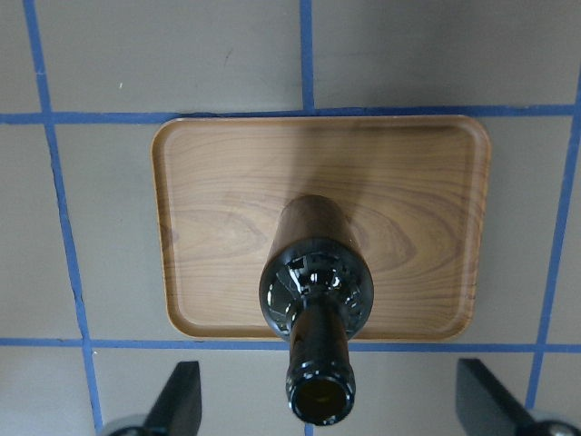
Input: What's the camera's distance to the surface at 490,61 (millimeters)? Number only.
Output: 370
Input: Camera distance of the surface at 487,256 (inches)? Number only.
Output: 16.5
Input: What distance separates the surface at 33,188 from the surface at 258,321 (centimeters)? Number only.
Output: 26.1
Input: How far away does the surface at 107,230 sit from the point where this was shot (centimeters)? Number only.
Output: 42.3
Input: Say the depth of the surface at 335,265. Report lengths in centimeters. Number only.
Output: 24.9
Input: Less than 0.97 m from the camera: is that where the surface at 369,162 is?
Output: yes
